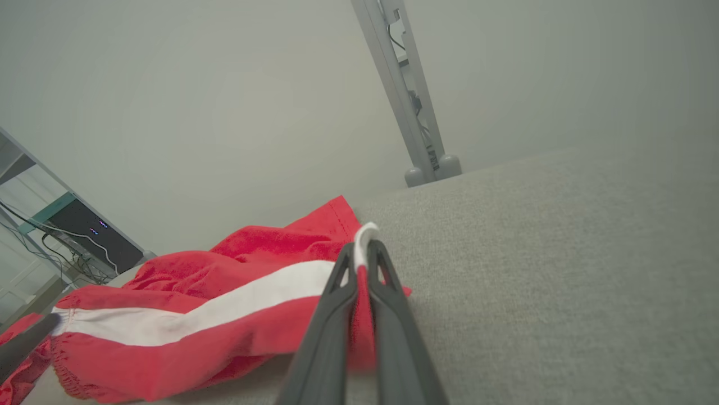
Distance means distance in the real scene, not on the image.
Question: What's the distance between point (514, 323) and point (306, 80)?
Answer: 505 mm

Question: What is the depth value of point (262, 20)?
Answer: 449 mm

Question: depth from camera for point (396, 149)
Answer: 559 mm

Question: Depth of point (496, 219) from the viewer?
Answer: 201 mm

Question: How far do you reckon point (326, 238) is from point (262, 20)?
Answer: 424 mm

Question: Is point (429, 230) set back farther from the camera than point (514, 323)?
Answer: yep

